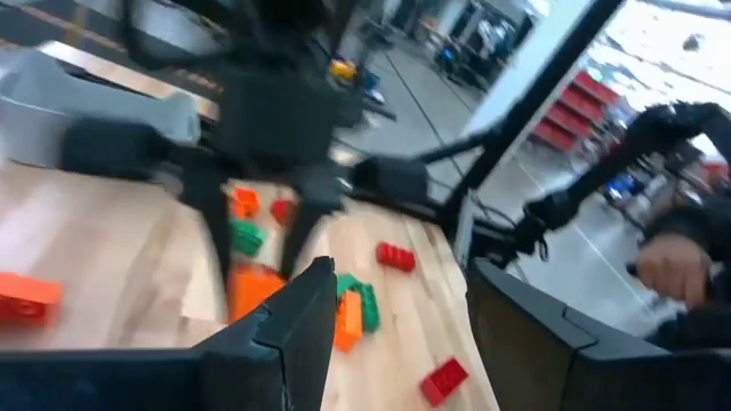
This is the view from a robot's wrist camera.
In the gripper's frame, what is the left/right and up/down move toward the green block seen at (369, 306) (m)?

0.010 meters to the left and 0.224 meters down

The orange block seen at (348, 321) left of the gripper? (Y/N)

Y

Along the approach axis only, how far from the fingertips to the orange block seen at (348, 321) (m)?

0.261 meters

tcp to the green block seen at (369, 306) along the approach axis, how far
(in m)

0.307 meters

